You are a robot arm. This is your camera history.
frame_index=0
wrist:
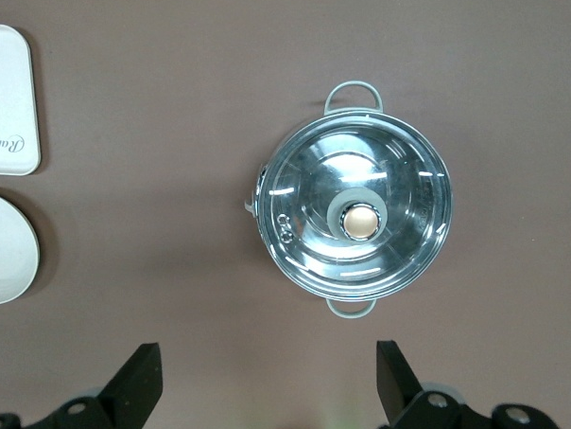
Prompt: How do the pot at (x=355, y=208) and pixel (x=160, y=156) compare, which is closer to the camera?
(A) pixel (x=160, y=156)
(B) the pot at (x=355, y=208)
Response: (B) the pot at (x=355, y=208)

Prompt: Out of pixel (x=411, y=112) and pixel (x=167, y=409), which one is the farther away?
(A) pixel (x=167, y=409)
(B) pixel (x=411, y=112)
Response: (A) pixel (x=167, y=409)

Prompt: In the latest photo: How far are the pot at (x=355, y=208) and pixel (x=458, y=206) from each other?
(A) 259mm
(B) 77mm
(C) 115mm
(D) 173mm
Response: (A) 259mm

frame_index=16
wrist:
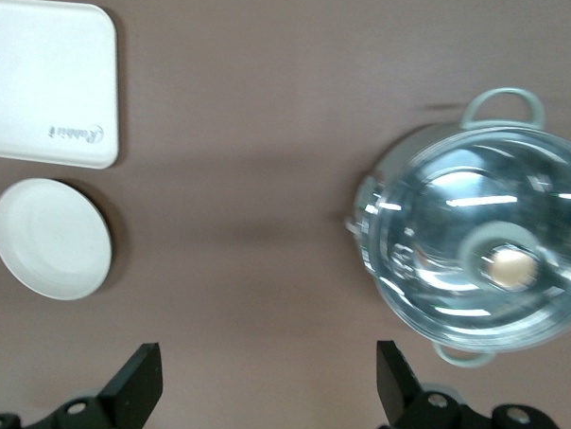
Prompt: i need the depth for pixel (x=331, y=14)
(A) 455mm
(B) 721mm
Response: (A) 455mm

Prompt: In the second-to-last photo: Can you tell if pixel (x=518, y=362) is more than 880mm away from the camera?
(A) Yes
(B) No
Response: (B) No

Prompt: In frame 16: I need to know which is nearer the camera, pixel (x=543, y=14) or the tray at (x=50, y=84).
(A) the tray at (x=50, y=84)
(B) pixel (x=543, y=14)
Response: (B) pixel (x=543, y=14)

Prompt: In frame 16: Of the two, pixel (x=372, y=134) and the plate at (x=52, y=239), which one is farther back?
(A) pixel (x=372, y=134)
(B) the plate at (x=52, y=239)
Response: (B) the plate at (x=52, y=239)

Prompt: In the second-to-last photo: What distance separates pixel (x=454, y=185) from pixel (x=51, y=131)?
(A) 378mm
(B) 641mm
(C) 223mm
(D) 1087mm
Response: (B) 641mm

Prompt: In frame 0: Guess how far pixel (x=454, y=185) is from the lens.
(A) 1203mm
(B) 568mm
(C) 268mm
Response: (B) 568mm

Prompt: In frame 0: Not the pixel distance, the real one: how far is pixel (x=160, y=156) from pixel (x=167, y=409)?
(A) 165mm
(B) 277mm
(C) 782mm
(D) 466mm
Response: (D) 466mm

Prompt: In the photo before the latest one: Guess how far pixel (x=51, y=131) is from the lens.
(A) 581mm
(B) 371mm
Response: (A) 581mm

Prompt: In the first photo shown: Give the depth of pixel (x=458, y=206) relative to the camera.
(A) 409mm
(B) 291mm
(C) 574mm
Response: (C) 574mm

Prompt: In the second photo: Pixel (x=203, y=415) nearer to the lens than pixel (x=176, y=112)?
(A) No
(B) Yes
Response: (A) No

